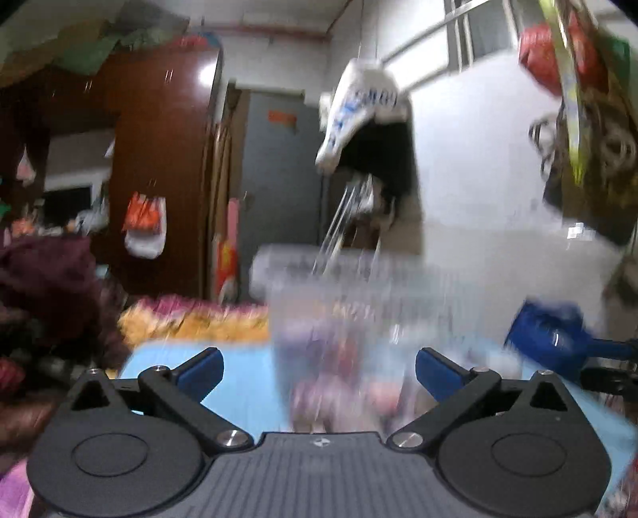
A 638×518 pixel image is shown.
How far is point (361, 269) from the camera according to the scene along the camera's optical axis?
17.37 inches

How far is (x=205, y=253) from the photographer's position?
2341 mm

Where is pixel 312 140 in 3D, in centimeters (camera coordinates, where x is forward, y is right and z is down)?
(253.5, -5.7, -133.0)

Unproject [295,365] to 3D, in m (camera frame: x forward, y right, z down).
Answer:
(0.278, -0.022, 0.079)

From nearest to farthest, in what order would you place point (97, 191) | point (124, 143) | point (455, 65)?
point (455, 65), point (124, 143), point (97, 191)

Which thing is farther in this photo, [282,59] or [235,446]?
[282,59]

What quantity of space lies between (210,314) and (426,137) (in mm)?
1233

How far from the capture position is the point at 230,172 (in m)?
2.492

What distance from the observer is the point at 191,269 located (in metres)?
2.184

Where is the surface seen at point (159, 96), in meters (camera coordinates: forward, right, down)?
(1.757, -1.269, -1.486)

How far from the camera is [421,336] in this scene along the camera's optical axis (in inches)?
11.49

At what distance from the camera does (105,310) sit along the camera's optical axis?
731mm

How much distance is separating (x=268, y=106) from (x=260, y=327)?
218.2 cm

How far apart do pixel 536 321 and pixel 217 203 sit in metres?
2.451

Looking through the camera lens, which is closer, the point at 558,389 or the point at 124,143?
the point at 558,389

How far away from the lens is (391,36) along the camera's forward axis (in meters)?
1.346

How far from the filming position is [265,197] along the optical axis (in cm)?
254.5

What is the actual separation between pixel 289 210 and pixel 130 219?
1397 mm

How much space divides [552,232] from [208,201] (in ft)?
7.863

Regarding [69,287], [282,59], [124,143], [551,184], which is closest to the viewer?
[551,184]

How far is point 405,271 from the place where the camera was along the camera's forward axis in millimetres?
454

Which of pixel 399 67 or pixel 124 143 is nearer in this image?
pixel 399 67

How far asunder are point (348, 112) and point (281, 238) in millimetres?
1680
